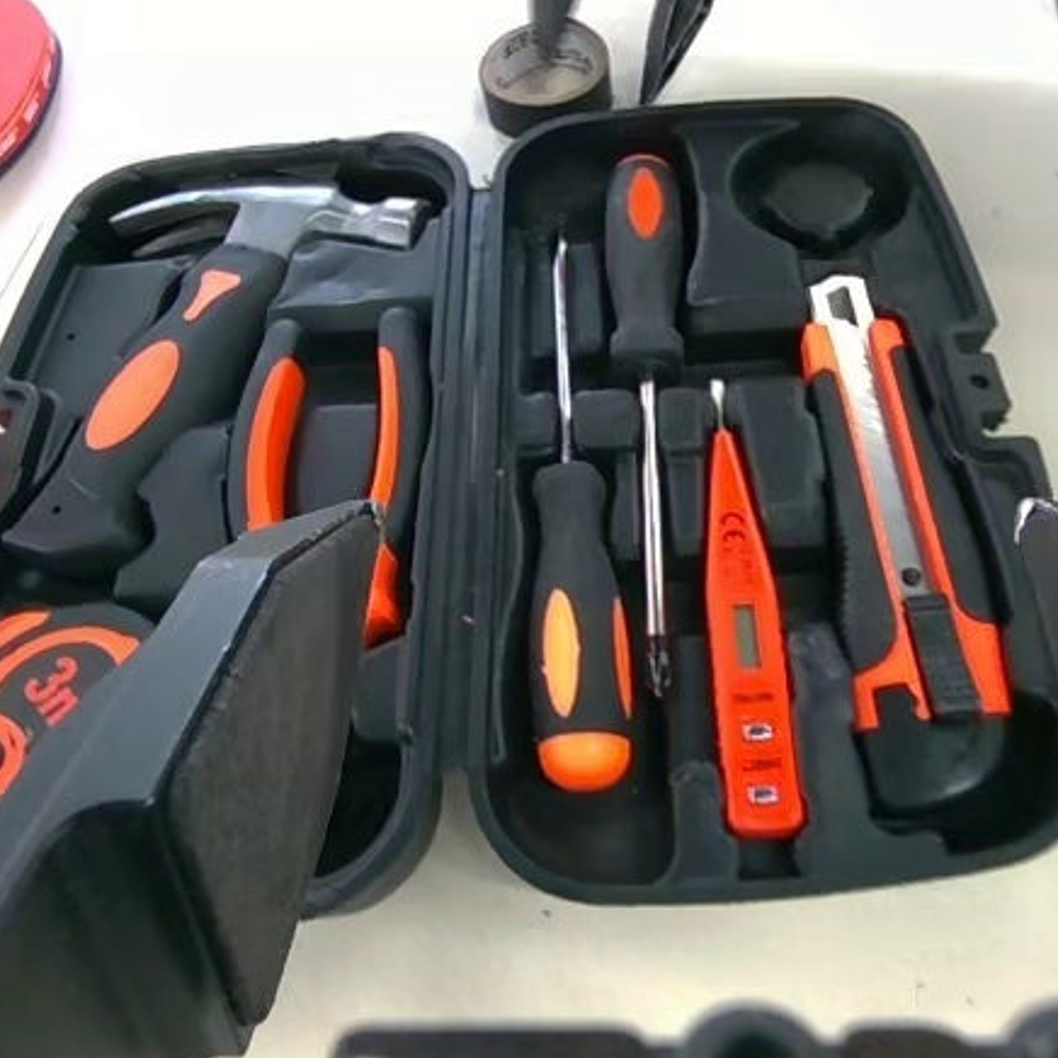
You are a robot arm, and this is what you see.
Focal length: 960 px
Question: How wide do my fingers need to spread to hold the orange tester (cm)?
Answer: 1.8 cm

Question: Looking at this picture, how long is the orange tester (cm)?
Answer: 10.2 cm

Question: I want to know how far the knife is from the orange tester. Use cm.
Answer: 5.1 cm

